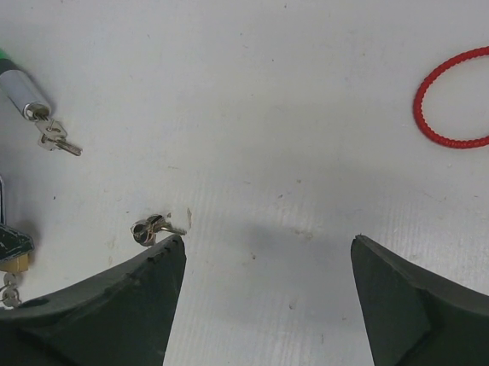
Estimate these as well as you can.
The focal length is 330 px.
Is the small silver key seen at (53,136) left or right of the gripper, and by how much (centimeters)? 17.5 cm to the left
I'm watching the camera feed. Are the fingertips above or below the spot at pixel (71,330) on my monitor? above
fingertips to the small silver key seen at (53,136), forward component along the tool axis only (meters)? ~0.128 m
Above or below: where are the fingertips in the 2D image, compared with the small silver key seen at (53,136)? below
